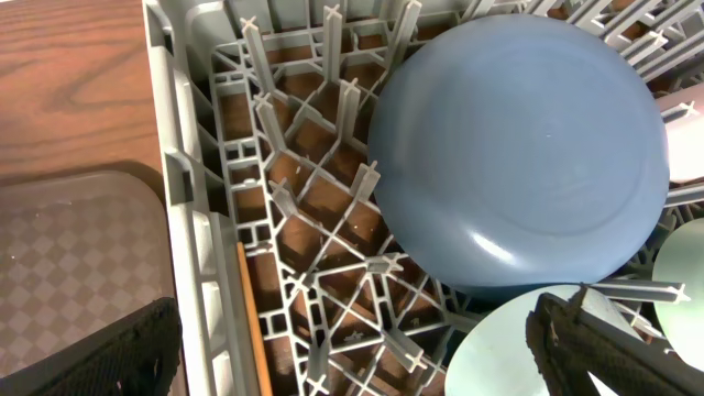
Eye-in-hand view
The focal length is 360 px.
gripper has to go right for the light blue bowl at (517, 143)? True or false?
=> True
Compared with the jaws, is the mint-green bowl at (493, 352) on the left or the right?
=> Right
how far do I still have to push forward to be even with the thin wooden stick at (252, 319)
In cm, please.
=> 12.0 centimeters
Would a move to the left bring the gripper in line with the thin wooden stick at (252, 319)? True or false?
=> True
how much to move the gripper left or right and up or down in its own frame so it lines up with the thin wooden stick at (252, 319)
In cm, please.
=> Left by 6.9 centimeters, down by 11.2 centimeters
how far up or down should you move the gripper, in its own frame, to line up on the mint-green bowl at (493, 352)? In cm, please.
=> Down by 8.2 centimeters
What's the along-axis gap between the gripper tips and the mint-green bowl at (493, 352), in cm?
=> 6.6 centimeters
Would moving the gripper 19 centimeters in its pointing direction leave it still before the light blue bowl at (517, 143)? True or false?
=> False
